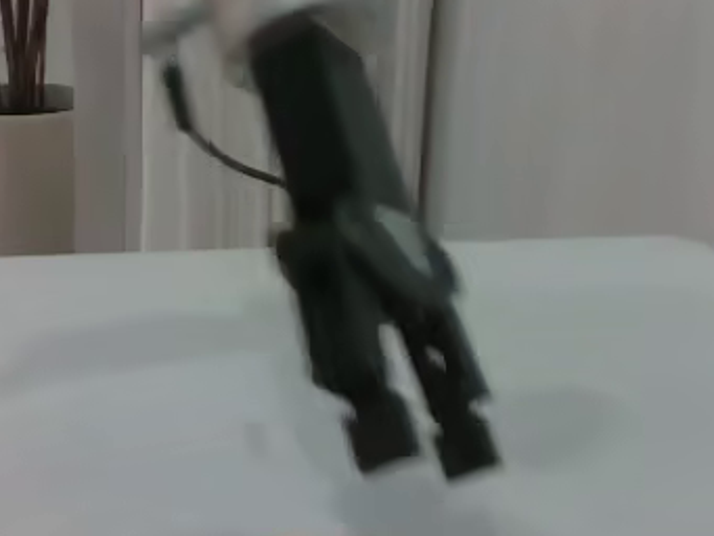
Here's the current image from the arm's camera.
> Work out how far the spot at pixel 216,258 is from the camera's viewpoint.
81 cm
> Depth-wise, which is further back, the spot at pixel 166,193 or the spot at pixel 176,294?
the spot at pixel 166,193
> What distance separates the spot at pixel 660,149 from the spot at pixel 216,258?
61 cm
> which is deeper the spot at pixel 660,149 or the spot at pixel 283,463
the spot at pixel 660,149
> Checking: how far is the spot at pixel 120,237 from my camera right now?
236 cm
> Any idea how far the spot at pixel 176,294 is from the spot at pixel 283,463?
22 cm
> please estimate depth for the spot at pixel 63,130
236 cm
